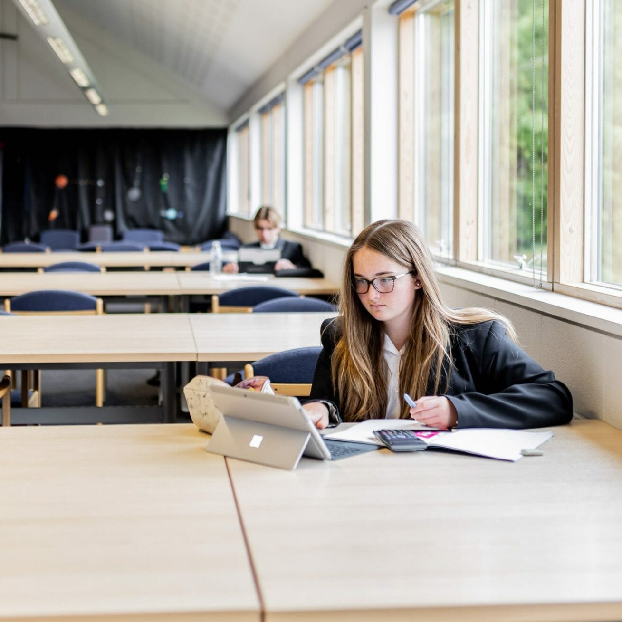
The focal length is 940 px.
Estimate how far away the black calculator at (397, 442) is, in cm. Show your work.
Edges: (375, 433), (427, 448)
True size ≈ 11.3 cm
Apparent size = √((427 − 375)² + (448 − 433)²) = 54 px
Depth = focal length × true size ÷ apparent size = 940 × 11.3 ÷ 54 = 196.7 cm
